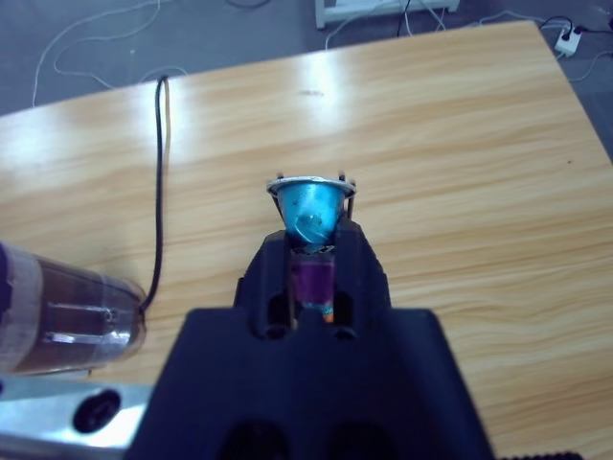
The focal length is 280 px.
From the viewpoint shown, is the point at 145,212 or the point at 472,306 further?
the point at 145,212

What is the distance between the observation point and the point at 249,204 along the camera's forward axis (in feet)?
1.228

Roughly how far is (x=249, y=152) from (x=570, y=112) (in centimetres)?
44.4

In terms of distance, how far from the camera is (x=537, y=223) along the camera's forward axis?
340 millimetres

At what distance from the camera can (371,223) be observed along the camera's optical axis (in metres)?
0.355

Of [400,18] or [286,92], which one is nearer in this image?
[286,92]

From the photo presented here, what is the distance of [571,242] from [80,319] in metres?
0.518

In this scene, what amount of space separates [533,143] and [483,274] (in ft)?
0.642

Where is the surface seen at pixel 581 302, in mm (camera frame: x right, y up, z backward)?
(299, -66, -311)

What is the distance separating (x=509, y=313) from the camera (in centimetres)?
31.4

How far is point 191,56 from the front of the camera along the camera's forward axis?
1482 mm

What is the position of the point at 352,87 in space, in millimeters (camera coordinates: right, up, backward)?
(57, 227, -416)

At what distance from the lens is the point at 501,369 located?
11.74 inches

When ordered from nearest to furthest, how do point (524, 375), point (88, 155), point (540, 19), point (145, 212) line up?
point (524, 375)
point (145, 212)
point (88, 155)
point (540, 19)

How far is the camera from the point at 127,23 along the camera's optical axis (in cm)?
159.4

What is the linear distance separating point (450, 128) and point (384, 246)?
191 mm

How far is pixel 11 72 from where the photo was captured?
5.098 ft

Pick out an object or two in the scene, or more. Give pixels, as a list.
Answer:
- blue capsule [308,212]
